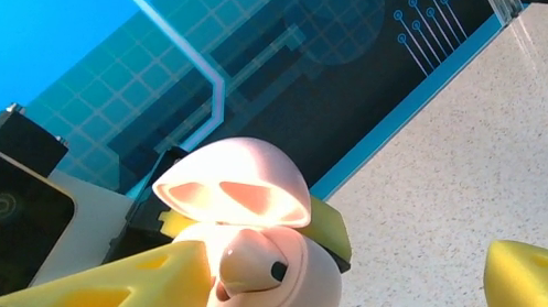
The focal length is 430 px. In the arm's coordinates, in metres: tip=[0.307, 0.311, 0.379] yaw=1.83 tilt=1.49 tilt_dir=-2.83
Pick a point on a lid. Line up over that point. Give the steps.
Lid: pixel (236, 181)
Spot straight below the gripper: below the picture
Error right in the picture ≈ -0.015 m
Error up in the picture ≈ 0.014 m
Picture right, in the arm's axes = (cos(yaw), sin(yaw)) = (cos(1.83), sin(1.83)) = (-0.256, 0.967)
Picture up, in the arm's axes = (-sin(yaw), cos(yaw)) = (-0.967, -0.256)
Move = error right × picture right + error up × picture up = -0.015 × (-0.256, 0.967) + 0.014 × (-0.967, -0.256) = (-0.010, -0.018) m
Goal = tip + move = (0.307, 0.311) + (-0.010, -0.018) = (0.297, 0.293) m
Length of the move = √((-0.010)² + (-0.018)²) = 0.021 m
Lined up to begin with (within 0.02 m)? 0.021 ≥ 0.02, so no
